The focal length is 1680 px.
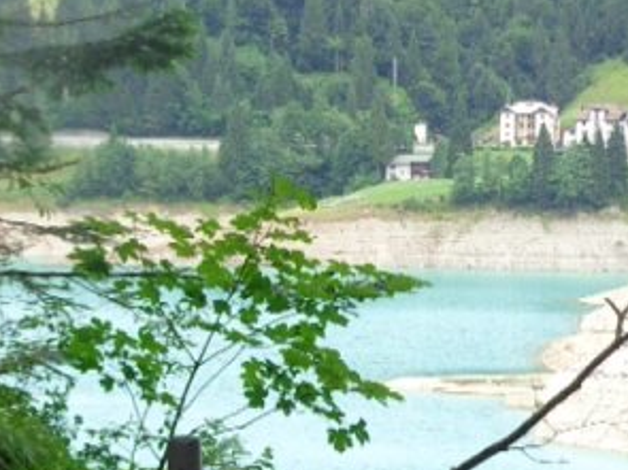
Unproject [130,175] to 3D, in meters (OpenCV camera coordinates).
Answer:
(-3.62, -1.18, 34.26)

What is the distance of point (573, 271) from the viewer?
44749mm

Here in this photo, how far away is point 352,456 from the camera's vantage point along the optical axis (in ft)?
75.6

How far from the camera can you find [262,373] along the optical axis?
17.4ft

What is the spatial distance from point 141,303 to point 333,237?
32.8 m

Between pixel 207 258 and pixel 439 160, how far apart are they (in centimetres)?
5293

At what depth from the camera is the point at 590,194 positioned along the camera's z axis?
43761mm

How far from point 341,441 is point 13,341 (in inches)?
104

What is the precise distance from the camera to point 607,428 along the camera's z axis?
29156 millimetres

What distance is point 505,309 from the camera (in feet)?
127

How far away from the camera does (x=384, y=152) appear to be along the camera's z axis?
52.8m

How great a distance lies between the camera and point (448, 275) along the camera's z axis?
4551 cm

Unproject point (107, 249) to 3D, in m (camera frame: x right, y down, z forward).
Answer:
(-0.94, 0.07, 7.86)

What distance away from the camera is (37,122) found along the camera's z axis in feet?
36.8

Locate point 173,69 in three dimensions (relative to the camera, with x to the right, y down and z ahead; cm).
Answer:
(-87, -104, 1081)

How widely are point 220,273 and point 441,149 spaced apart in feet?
177

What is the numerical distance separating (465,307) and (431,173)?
16.6 metres

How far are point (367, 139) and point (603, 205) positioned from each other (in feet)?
36.6
